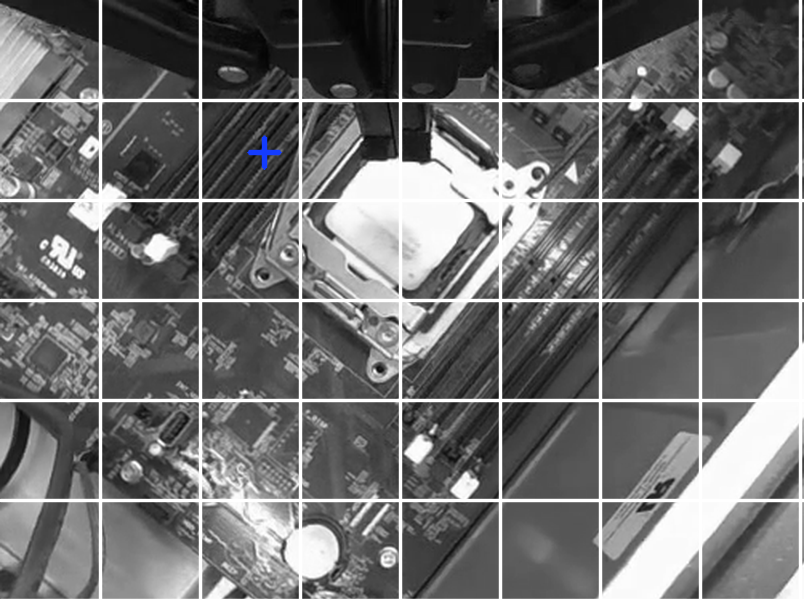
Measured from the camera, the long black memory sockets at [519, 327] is 234 mm away.
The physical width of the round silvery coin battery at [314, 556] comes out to 22 mm.
